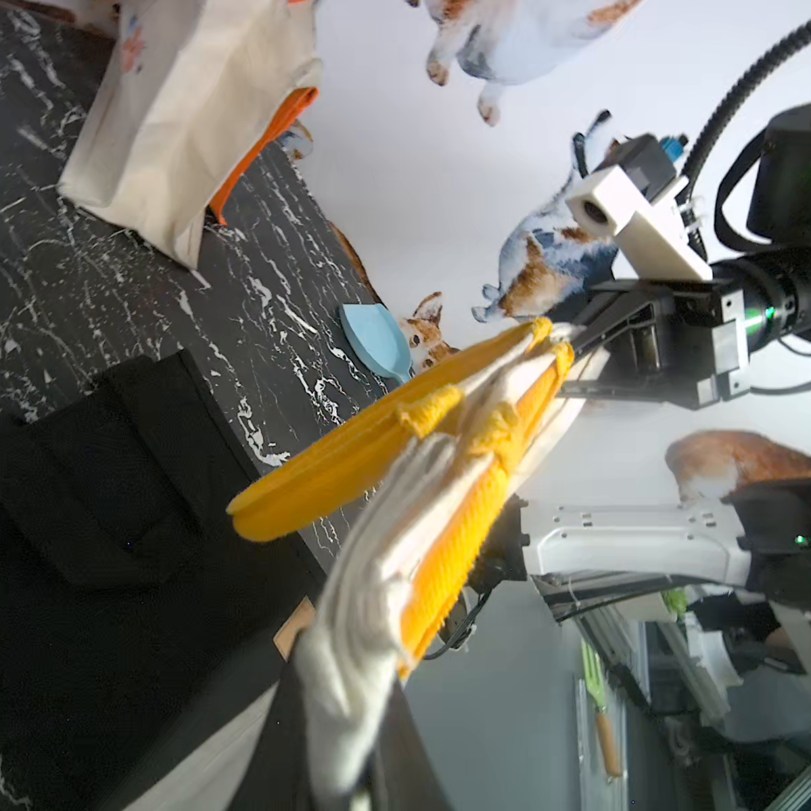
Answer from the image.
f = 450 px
Were the photo reflected across its horizontal midline, where would the canvas bag at 213,68 end up, right or left? Answer: left
To centre the black cloth at 59,564 in the photo, should the black cloth at 59,564 be slid left or right, as seen from the camera? Answer: right
